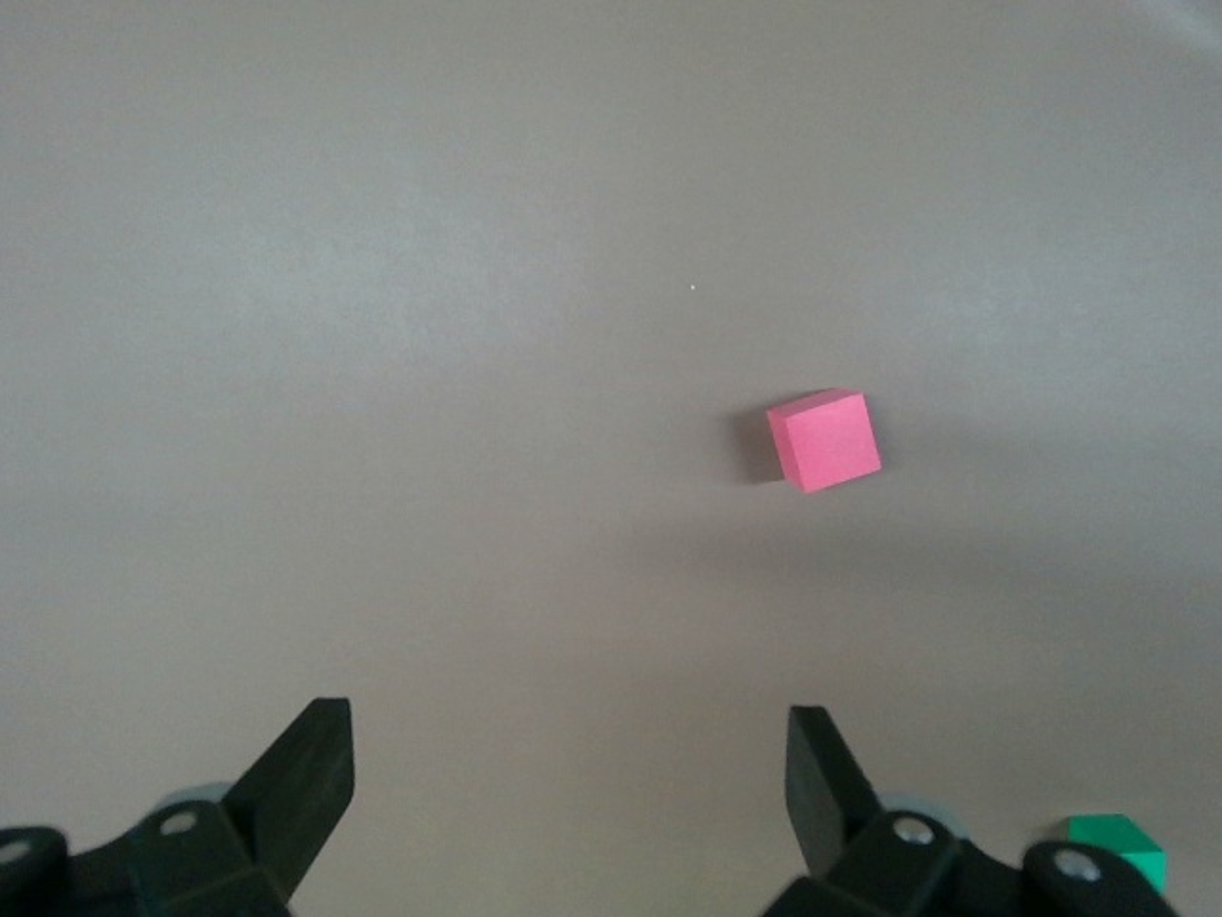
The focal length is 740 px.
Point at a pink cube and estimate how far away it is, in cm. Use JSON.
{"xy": [821, 430], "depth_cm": 53.8}
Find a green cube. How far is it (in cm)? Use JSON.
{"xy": [1114, 831], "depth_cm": 63.9}
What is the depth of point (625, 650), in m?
0.626
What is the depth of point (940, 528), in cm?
61.3
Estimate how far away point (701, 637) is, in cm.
62.5
